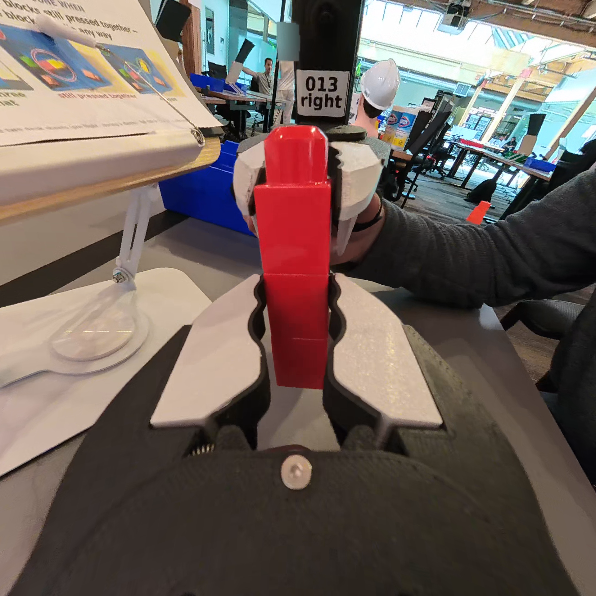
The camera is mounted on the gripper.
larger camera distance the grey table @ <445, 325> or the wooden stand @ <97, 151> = The grey table
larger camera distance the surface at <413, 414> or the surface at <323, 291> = The surface at <323, 291>
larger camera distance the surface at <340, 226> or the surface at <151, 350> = The surface at <151, 350>
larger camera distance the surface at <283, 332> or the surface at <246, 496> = The surface at <283, 332>
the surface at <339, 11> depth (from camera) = 6.1 in
